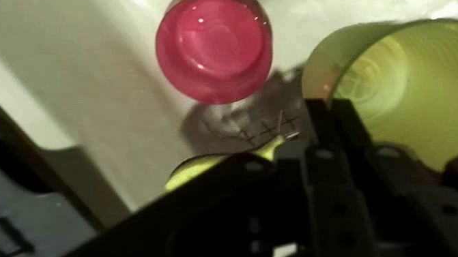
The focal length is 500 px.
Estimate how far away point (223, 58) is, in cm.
55.1
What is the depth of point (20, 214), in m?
0.375
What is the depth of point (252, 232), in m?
0.122
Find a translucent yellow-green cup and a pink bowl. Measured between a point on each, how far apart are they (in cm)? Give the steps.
Translucent yellow-green cup: at (448, 102), depth ≈ 22.3 cm
Pink bowl: at (218, 41), depth ≈ 54.4 cm
Offset across the image ≈ 12.6 cm
Depth offset = 54.4 - 22.3 = 32.1 cm
Total distance = √(offset across the image² + depth offset²) = √(12.6² + 32.1²) = 34.5 cm
